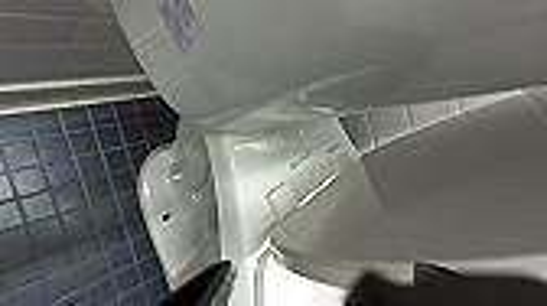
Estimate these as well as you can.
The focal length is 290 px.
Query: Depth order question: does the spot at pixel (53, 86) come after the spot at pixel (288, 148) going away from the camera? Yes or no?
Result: yes
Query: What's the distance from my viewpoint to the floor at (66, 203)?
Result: about 0.590 meters
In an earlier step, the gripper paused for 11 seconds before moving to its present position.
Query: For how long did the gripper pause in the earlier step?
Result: The gripper paused for 11 seconds.
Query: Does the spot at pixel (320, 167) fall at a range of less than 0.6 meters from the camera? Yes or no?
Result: yes
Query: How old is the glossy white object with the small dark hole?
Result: The age of that object cannot be determined from the photo.
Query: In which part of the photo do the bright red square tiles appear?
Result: The tiles on the left are blue, not red.
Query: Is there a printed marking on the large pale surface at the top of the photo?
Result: Yes, a printed marking is visible on that surface.
